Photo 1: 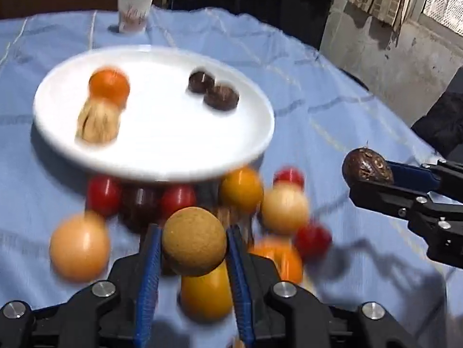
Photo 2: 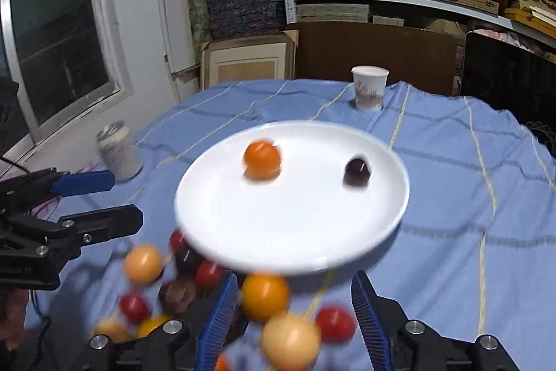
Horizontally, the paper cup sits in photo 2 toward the right.
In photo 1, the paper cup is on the left.
